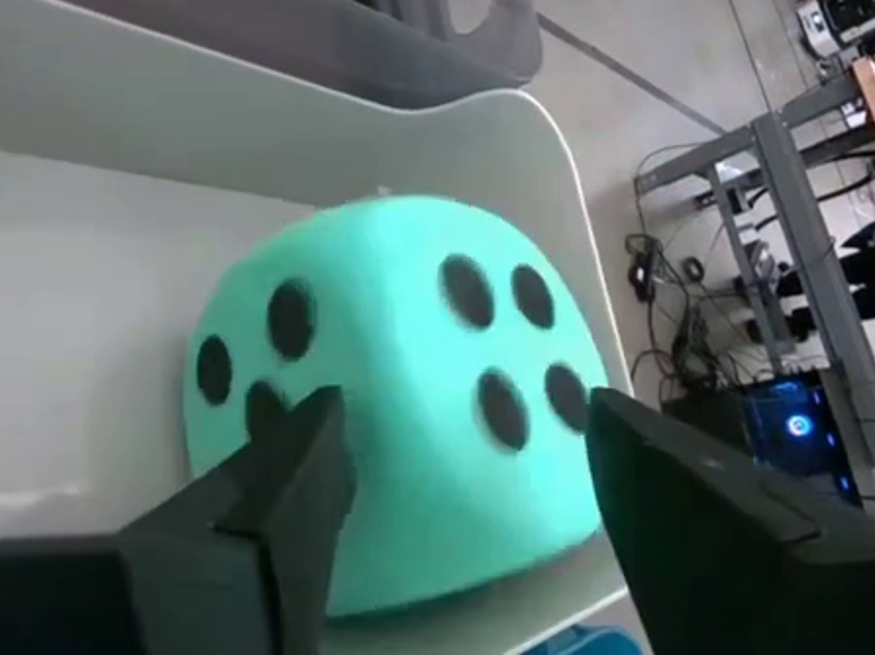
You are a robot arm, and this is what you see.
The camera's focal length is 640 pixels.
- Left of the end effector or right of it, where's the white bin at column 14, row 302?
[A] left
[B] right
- [A] left
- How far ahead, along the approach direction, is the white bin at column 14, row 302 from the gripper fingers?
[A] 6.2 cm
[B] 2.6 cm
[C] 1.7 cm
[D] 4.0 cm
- [D] 4.0 cm
